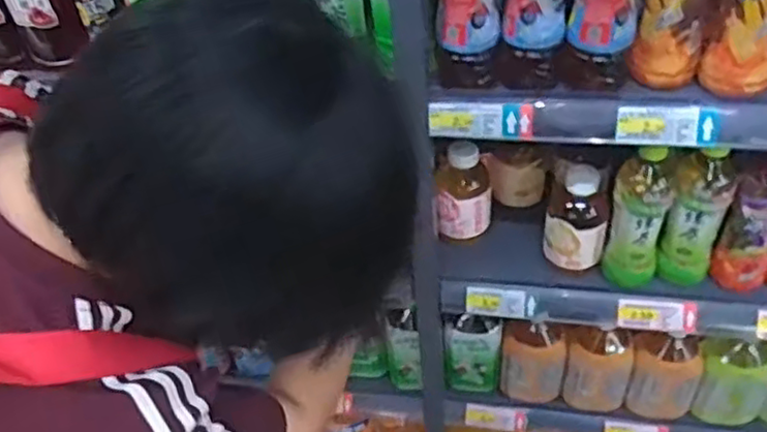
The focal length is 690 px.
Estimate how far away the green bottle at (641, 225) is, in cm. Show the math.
Edge pixels: (650, 146), (628, 287)
Physical size ~ 17.5 cm
Size in the image = sqrt((650 - 628)**2 + (287 - 146)**2) = 143 px
Distance from the camera = focal length * physical size / size in the image = 690 * 17.5 / 143 = 84.4 cm
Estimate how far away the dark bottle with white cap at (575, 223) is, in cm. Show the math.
Edge pixels: (587, 164), (566, 270)
Physical size ~ 13.7 cm
Size in the image = sqrt((587 - 566)**2 + (270 - 164)**2) = 108 px
Distance from the camera = focal length * physical size / size in the image = 690 * 13.7 / 108 = 87.5 cm
